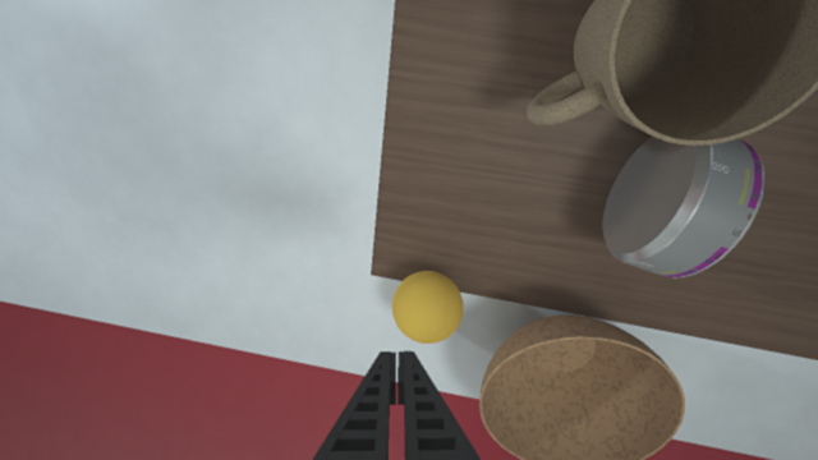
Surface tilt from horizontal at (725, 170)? 41 degrees
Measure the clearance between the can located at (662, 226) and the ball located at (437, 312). 4.2 inches
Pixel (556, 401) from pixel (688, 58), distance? 10.9 inches
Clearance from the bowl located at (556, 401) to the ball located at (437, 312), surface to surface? 1.3 inches
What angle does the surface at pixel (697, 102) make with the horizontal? 85 degrees
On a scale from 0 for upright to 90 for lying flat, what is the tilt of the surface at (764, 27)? 4 degrees
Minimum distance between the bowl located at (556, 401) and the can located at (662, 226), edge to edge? 1.8 inches
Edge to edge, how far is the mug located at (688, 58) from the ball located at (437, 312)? 5.2 inches
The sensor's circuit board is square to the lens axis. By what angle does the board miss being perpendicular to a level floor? 63 degrees
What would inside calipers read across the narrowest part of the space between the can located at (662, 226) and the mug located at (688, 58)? 0.3 inches
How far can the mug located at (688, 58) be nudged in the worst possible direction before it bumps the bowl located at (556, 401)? 5.0 inches
